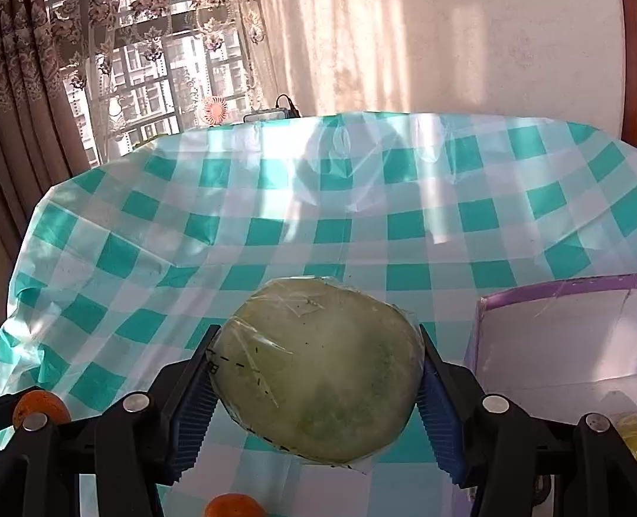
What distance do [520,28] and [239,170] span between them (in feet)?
2.332

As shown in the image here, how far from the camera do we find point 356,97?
106.6 centimetres

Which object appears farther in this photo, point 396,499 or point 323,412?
point 396,499

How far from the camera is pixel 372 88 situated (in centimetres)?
107.9

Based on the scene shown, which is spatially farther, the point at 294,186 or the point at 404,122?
the point at 294,186

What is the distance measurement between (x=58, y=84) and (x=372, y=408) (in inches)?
44.00

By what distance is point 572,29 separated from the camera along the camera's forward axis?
1.664 feet

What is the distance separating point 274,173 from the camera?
2.044 feet

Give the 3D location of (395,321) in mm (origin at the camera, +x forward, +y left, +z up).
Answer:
(106, -23, -19)

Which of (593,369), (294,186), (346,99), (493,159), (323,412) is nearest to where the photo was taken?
(323,412)

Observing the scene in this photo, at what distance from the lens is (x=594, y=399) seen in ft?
0.813

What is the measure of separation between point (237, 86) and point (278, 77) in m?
0.201

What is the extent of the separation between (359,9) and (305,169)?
0.708m

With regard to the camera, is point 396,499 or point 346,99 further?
point 346,99

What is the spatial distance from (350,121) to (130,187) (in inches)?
15.61

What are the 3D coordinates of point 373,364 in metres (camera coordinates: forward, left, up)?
(0.096, -0.015, -0.029)

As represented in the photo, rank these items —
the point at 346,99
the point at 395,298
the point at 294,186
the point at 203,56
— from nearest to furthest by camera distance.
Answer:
the point at 395,298, the point at 294,186, the point at 346,99, the point at 203,56

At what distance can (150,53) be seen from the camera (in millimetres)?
1053

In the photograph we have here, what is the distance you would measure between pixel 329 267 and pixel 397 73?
842mm

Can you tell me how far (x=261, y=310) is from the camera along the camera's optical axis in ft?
0.359

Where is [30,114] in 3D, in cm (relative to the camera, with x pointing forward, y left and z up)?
(71.0, 79.6, 38.6)

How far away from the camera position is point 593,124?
57.6cm

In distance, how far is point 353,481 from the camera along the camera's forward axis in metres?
0.248
